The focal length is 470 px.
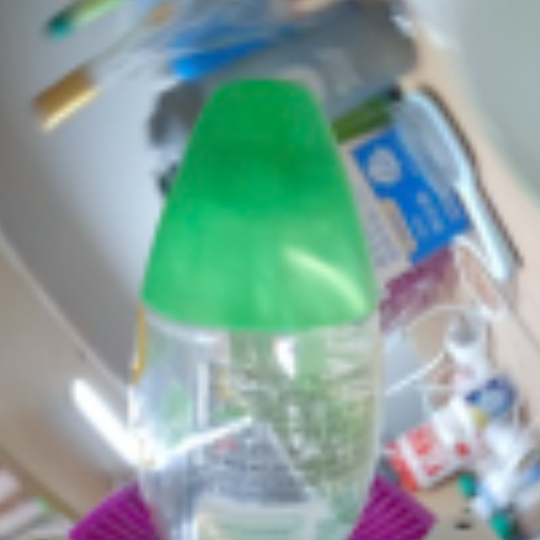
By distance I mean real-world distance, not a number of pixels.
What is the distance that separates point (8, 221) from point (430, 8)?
608mm

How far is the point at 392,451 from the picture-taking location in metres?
0.648

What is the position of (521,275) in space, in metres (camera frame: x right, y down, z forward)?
(0.219, 0.004, 0.365)

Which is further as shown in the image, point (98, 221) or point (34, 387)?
point (98, 221)

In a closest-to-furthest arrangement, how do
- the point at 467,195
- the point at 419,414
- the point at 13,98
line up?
the point at 467,195 < the point at 13,98 < the point at 419,414

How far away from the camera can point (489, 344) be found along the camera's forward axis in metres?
0.536

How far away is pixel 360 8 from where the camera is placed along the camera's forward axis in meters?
0.314

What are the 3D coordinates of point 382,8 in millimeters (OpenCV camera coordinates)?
(89, -202, 314)

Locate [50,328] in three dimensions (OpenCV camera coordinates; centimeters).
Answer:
(-25.4, 6.8, 49.9)

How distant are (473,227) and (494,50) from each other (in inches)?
12.11

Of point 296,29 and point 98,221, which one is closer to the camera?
point 296,29

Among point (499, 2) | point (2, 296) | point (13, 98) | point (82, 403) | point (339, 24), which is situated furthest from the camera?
point (13, 98)

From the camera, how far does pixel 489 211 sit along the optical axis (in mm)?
360

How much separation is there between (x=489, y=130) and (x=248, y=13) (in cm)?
23.1

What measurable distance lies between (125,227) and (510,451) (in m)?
0.595

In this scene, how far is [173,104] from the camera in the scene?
0.316 meters

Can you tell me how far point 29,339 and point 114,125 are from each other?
0.307 metres

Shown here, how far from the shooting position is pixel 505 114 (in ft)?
0.437

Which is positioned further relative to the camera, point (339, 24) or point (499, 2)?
point (339, 24)

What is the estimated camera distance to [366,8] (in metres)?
0.314

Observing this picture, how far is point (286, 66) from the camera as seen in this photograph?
31.3 centimetres

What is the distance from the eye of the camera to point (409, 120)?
0.374 m

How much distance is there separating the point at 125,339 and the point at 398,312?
417 mm
